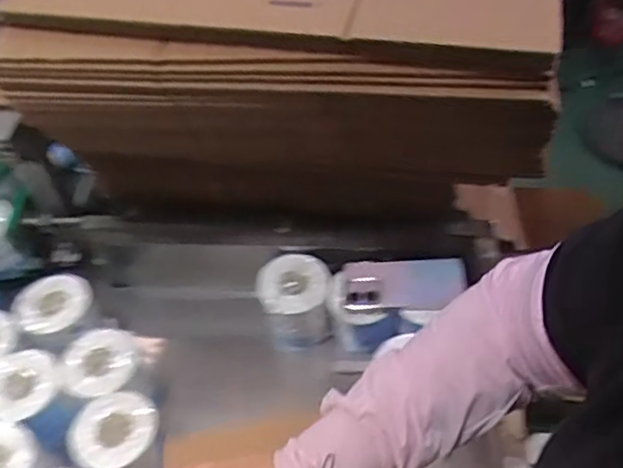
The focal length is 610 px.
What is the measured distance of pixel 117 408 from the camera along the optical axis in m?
0.770

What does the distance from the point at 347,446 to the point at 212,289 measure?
636mm

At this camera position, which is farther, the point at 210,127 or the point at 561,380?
the point at 210,127

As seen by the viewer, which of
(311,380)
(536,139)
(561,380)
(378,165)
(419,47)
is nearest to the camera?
(561,380)

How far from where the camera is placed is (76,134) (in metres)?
0.762

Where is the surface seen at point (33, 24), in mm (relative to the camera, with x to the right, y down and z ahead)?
(-314, -236, 685)

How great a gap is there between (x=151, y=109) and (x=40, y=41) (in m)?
0.145

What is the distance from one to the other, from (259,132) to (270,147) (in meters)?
0.049

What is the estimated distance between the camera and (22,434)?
29.98 inches

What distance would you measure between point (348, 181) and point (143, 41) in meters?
0.322

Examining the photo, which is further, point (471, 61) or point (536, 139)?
point (536, 139)

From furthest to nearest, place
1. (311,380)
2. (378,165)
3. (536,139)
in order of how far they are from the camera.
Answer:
(311,380)
(378,165)
(536,139)

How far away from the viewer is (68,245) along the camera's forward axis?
3.576 ft

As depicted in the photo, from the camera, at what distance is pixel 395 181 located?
0.813 m

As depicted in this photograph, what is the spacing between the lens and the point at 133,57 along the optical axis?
2.192ft

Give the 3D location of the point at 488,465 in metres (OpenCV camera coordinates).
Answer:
(0.212, 0.277, 0.726)

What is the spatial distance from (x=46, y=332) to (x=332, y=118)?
522mm

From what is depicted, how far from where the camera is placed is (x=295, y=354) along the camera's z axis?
0.975 metres

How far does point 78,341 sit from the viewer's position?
850mm

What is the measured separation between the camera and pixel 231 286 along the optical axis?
3.363 feet

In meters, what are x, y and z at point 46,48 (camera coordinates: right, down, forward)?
(-0.300, -0.210, 0.687)

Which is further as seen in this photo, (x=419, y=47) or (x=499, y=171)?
(x=499, y=171)

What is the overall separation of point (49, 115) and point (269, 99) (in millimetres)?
271
